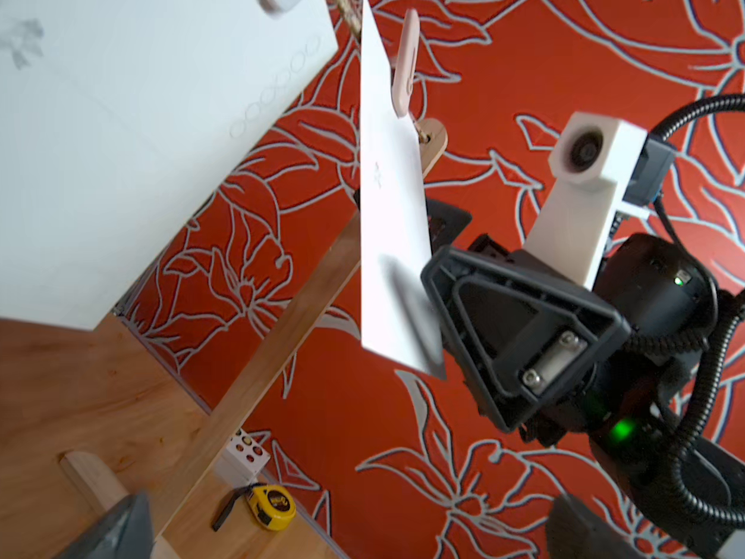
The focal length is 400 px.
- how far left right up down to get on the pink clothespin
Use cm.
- 2.4 cm to the right, 7.9 cm up.
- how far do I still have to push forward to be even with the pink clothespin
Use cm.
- 16.3 cm.
